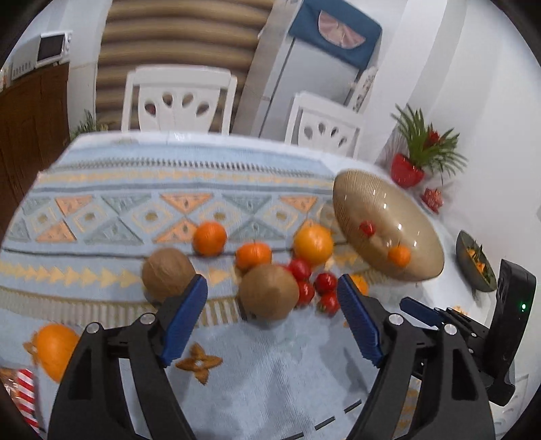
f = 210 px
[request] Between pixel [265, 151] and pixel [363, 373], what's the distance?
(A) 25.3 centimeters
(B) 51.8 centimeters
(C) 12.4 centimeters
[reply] B
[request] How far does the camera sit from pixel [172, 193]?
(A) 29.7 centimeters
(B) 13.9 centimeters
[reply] A
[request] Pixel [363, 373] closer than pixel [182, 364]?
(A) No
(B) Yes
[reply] A
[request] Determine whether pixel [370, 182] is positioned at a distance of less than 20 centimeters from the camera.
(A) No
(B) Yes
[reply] A
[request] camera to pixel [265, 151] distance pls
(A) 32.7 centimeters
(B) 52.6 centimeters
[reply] B
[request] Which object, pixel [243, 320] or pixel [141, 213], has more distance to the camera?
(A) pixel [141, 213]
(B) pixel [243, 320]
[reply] A
